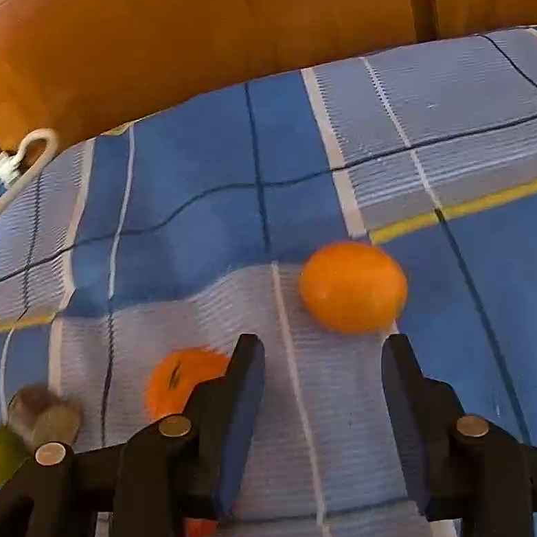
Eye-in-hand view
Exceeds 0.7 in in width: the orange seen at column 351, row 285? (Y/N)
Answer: Y
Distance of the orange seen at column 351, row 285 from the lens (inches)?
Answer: 6 in
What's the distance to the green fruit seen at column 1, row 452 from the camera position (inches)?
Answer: 5 in
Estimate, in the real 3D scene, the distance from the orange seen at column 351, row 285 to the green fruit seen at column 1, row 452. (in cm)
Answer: 18 cm
